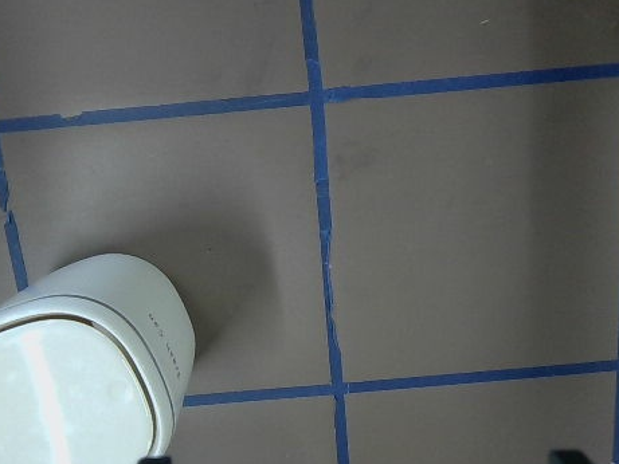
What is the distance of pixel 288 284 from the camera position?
1.623 ft

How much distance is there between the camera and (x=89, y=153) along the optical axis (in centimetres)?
47.0

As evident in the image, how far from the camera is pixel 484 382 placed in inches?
20.29

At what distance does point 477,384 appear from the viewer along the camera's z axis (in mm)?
515

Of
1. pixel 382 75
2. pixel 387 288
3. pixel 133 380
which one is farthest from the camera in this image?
pixel 387 288

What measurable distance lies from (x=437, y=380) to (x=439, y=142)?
0.197 metres

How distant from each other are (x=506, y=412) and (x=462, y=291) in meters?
0.117

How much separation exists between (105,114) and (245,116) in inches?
4.07

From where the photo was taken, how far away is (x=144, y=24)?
17.56 inches

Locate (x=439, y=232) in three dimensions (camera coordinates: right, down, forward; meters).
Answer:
(0.102, 0.001, 0.484)

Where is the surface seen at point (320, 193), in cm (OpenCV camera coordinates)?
(0.8, -2.9, 47.6)

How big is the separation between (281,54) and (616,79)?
0.247 meters

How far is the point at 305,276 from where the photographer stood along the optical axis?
0.493 m

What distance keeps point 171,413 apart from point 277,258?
6.00 inches

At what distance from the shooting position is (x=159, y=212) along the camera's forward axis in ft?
1.577

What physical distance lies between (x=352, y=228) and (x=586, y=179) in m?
0.182

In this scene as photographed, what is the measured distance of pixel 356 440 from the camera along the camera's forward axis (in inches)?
20.82

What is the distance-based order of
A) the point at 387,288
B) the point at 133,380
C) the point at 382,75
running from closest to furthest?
the point at 133,380 → the point at 382,75 → the point at 387,288

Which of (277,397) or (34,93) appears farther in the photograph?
(277,397)

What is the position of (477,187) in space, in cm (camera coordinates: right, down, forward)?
(12.9, -3.4, 47.4)

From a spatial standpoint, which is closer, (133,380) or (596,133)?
(133,380)

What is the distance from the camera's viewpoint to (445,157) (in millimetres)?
469

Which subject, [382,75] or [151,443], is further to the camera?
[382,75]
